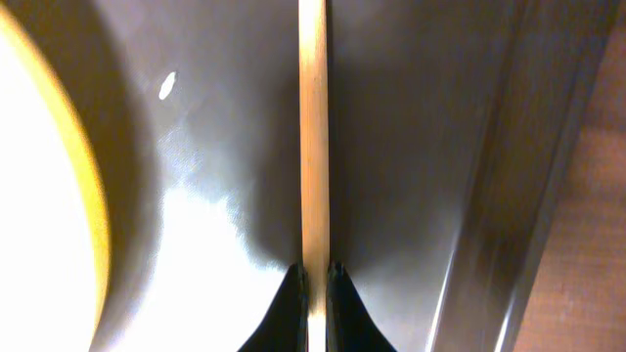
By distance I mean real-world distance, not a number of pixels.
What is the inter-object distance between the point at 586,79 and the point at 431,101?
0.036 m

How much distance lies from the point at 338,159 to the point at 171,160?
4.9 centimetres

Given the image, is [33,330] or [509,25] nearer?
[509,25]

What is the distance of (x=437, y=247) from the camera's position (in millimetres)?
96

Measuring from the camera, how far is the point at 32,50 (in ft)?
0.278

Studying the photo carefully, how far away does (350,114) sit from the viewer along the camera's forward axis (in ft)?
0.287

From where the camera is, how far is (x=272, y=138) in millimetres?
90

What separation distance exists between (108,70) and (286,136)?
5.2 cm

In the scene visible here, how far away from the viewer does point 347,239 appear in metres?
0.096

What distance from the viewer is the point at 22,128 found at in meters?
0.088

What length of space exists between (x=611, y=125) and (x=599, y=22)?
32mm

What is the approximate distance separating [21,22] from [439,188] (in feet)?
0.401

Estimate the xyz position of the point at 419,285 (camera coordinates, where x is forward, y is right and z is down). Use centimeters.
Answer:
(10.0, 3.4, 3.5)

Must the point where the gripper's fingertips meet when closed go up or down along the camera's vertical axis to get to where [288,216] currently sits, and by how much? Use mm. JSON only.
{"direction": "up", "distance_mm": 22}

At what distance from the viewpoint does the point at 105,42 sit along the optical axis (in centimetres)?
8.5

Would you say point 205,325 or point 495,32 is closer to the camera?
point 495,32

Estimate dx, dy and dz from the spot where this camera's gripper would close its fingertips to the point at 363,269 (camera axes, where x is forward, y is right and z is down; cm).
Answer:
(0.4, 1.7, -0.5)

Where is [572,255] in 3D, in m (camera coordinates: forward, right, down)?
(0.100, 0.083, 0.026)

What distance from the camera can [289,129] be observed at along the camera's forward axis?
3.50 inches

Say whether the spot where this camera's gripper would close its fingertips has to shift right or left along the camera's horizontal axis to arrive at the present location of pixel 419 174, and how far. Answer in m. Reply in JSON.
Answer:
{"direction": "right", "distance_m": 0.031}

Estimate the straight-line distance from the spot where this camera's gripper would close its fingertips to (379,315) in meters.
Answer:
0.026

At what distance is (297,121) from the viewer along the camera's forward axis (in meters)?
0.088

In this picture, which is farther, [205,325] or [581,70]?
[205,325]

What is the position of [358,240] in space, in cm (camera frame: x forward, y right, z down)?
(9.6, 1.5, 2.0)

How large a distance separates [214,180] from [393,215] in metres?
0.054
